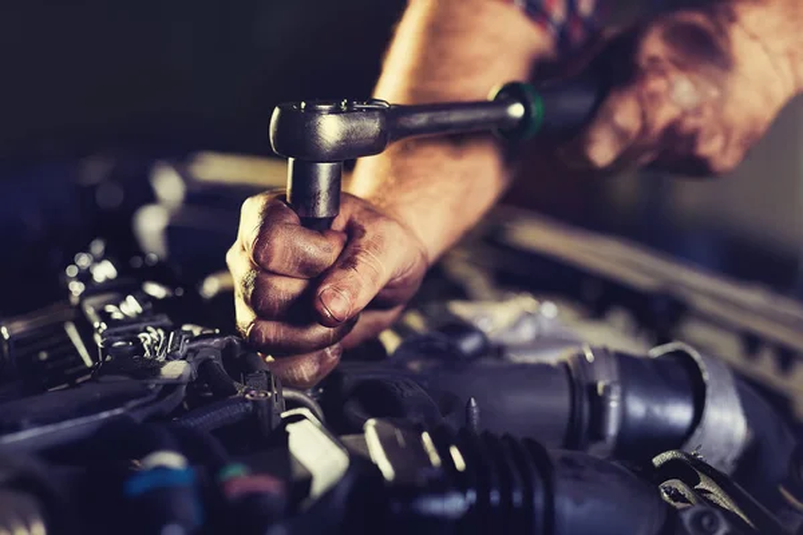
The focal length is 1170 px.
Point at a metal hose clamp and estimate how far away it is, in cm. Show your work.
Position in the image: (716, 411)
Opposite edges: (689, 345), (732, 471)
Apparent span = √((732 − 689)² + (471 − 345)²) = 133 px
Physical span ≈ 7.0 cm
Depth = focal length × physical span ÷ apparent span = 1170 × 7.0 ÷ 133 = 61.6 cm
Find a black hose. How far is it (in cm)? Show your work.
Position in the image: (217, 415)
Opposite edges: (175, 424), (252, 407)
Apparent span = √((252 − 175)² + (424 − 407)²) = 79 px
Physical span ≈ 3.5 cm
Depth = focal length × physical span ÷ apparent span = 1170 × 3.5 ÷ 79 = 51.8 cm
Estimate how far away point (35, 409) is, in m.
0.497
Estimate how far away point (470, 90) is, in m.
0.817
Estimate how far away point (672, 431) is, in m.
0.614
